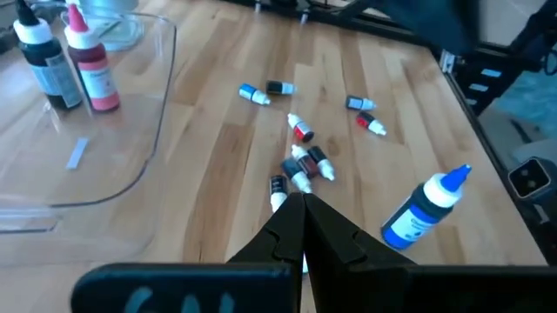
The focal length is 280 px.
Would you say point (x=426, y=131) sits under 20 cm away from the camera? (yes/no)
No.

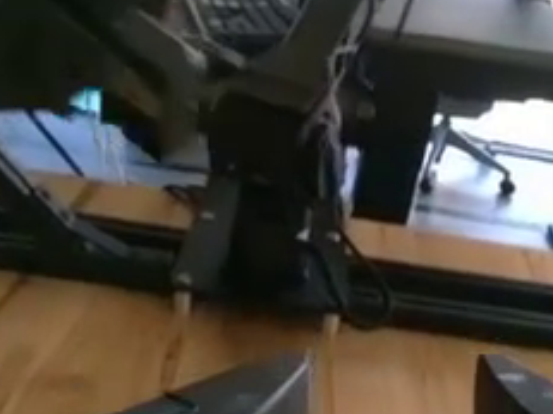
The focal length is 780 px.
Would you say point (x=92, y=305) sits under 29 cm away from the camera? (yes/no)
No.

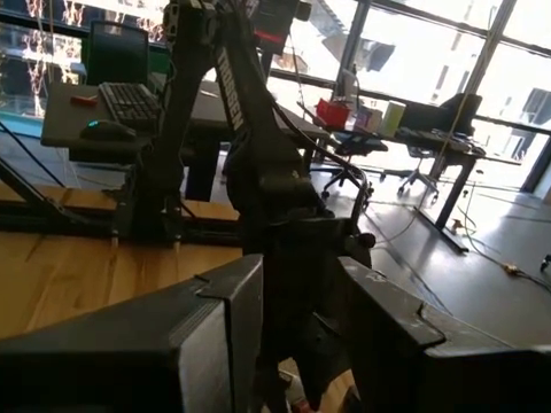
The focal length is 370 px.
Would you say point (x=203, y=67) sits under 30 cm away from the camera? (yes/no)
No.

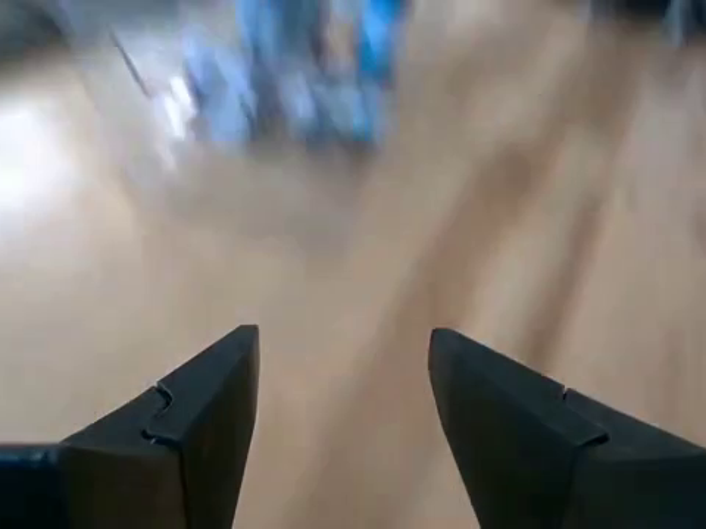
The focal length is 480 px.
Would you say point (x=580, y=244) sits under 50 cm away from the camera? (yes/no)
Yes.

